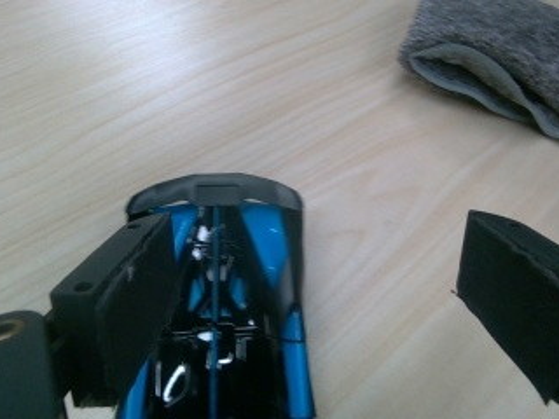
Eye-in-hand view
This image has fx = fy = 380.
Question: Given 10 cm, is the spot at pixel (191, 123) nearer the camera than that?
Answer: No

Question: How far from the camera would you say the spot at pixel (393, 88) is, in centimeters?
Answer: 23.5 cm

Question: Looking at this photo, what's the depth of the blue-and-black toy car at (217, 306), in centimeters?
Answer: 13.0 cm

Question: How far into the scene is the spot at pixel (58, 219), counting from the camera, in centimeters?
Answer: 17.5 cm

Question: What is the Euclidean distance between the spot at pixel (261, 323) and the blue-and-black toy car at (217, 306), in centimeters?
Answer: 1.7 cm

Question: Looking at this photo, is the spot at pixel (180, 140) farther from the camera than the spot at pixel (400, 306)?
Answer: Yes

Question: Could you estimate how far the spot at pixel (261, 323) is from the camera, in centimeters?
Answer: 13.3 cm

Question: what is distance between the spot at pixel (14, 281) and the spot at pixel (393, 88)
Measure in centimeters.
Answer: 22.5 cm

